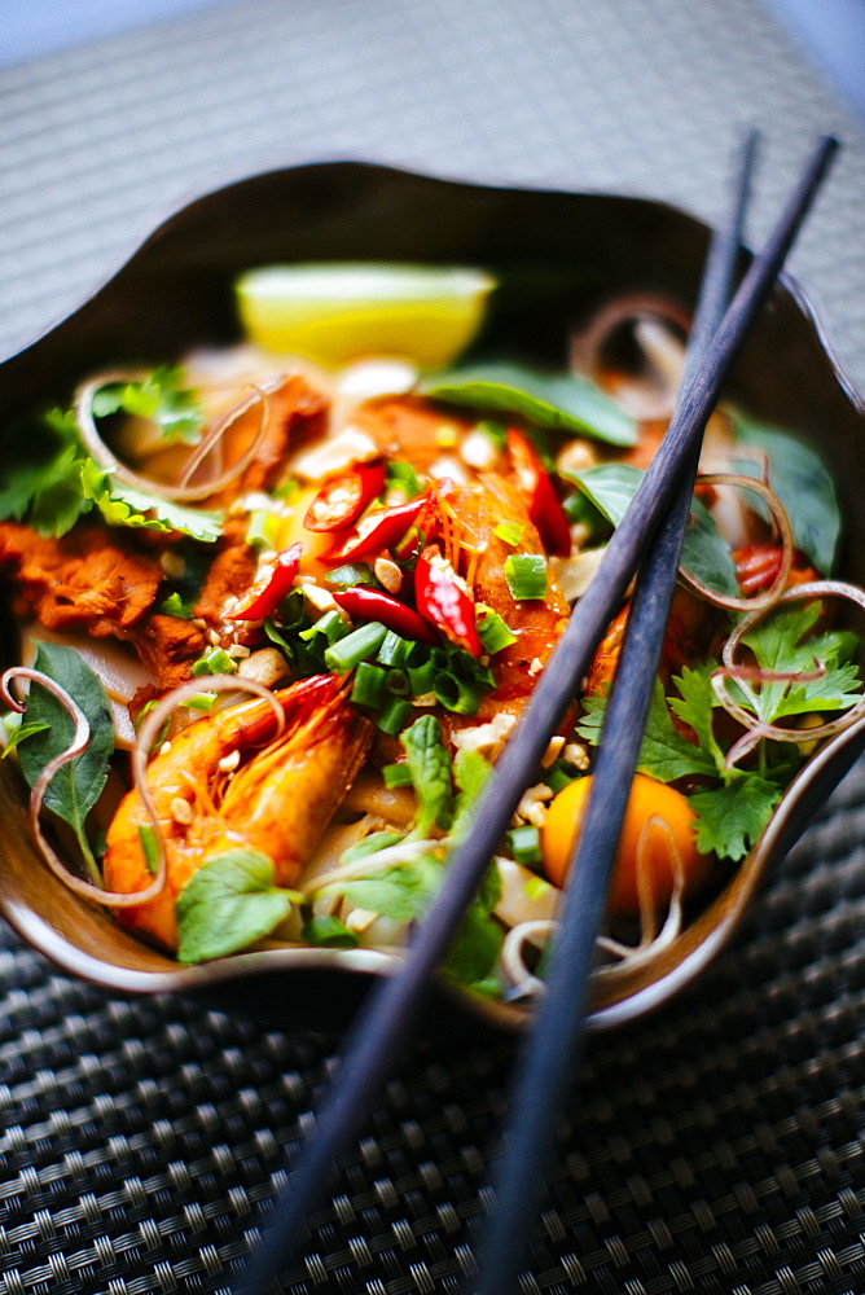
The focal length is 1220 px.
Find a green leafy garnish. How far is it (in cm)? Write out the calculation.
Pixel: (60, 736)
Edges: (57, 645), (96, 881)
Span in pixels = sqrt((96 - 57)**2 + (881 - 645)**2) = 239 px
Physical span ~ 4.7 cm
Depth = focal length * physical span / span in pixels = 1220 * 4.7 / 239 = 24.0 cm
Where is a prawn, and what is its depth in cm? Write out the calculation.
Pixel: (238, 794)
Edges: (114, 890), (352, 709)
Span in pixels = sqrt((352 - 114)**2 + (890 - 709)**2) = 299 px
Physical span ~ 5.8 cm
Depth = focal length * physical span / span in pixels = 1220 * 5.8 / 299 = 23.7 cm
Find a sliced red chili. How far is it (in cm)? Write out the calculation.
Pixel: (539, 495)
Edges: (510, 427), (565, 557)
Span in pixels = sqrt((565 - 510)**2 + (557 - 427)**2) = 141 px
Physical span ~ 3.1 cm
Depth = focal length * physical span / span in pixels = 1220 * 3.1 / 141 = 26.8 cm
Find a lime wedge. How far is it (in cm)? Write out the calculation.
Pixel: (363, 311)
Edges: (238, 308), (482, 314)
Span in pixels = sqrt((482 - 238)**2 + (314 - 308)**2) = 244 px
Physical span ~ 6.1 cm
Depth = focal length * physical span / span in pixels = 1220 * 6.1 / 244 = 30.5 cm
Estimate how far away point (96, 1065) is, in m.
0.245
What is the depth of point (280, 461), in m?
0.276
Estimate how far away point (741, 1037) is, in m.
0.248
